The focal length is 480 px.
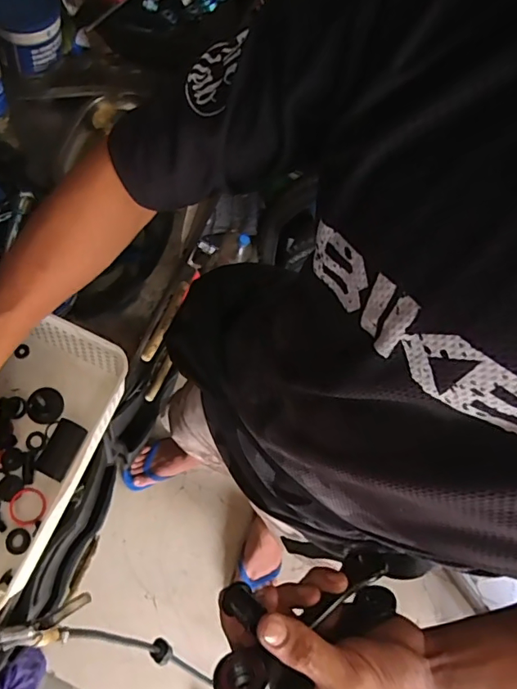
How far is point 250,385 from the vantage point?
0.492 meters

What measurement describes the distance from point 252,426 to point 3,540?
0.860 ft

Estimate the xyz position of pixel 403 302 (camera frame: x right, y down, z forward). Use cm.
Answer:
(6.5, -2.1, 25.0)

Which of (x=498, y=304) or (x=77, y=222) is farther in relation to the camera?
(x=77, y=222)

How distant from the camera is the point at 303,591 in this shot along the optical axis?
0.349 m

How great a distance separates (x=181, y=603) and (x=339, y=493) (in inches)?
39.54

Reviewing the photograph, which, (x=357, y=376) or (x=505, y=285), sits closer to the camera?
(x=505, y=285)

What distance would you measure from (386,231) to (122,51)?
670mm

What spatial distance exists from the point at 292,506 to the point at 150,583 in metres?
0.906

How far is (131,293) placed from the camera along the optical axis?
1.860ft

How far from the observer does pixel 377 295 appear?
0.263m

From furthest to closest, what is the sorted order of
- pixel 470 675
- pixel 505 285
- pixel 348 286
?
pixel 470 675 → pixel 348 286 → pixel 505 285

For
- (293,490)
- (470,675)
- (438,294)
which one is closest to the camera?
(438,294)

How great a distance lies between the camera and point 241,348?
0.509m

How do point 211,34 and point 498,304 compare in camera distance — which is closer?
point 498,304

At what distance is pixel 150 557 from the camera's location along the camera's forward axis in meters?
1.253

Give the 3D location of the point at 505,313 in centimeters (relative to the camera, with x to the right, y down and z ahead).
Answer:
(9.4, -1.3, 21.7)

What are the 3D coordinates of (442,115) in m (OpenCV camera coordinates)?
(0.069, -0.092, 0.206)

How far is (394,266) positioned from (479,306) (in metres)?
0.042

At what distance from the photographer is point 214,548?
1.314m

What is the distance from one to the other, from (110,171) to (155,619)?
3.898 feet

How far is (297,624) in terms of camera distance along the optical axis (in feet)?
1.006

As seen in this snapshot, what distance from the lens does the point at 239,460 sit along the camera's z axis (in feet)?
1.897
